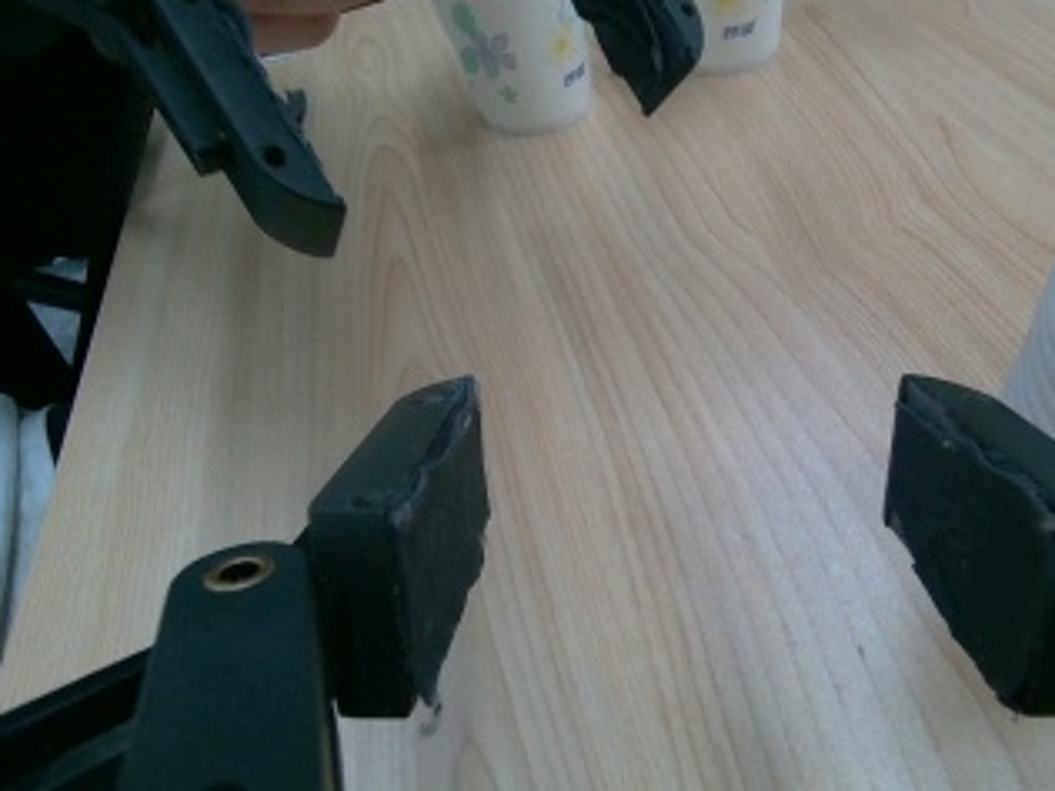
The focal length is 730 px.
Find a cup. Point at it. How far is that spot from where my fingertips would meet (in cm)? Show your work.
Where the fingertips would meet: at (687, 432), depth ≈ 11.2 cm
Cup: at (515, 31), depth ≈ 29.1 cm
Forward = object depth - fingertip depth = 29.1 - 11.2 = 17.9 cm
Right of the fingertips ≈ -5.5 cm
Down from the fingertips ≈ -15.1 cm
Distance = sqrt(forward^2 + right^2 + down^2) = sqrt(17.9^2 + (-5.5)^2 + (-15.1)^2) = 24.1 cm
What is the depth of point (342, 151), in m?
0.347
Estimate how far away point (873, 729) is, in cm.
15.8
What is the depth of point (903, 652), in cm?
16.7
